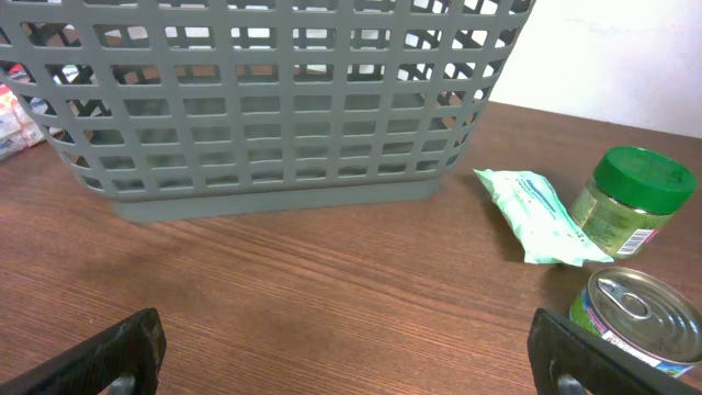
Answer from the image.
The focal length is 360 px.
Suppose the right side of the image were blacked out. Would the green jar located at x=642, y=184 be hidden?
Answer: yes
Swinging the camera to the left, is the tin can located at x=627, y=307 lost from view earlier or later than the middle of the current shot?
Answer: earlier
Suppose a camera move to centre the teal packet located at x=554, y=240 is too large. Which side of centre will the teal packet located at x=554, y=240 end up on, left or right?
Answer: left
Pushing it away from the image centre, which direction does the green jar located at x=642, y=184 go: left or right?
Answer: right
